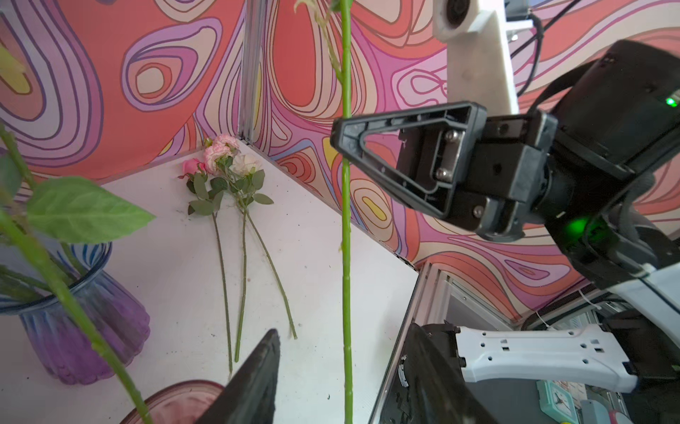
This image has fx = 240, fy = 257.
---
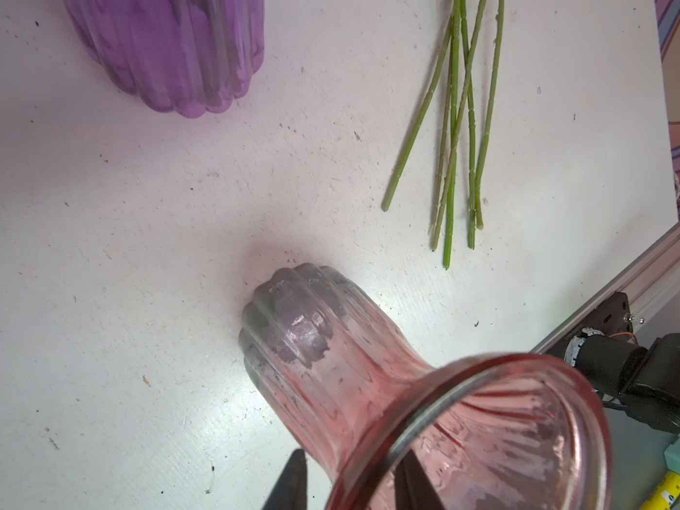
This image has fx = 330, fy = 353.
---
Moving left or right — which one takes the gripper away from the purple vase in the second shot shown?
right
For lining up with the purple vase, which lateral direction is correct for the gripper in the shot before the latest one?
left
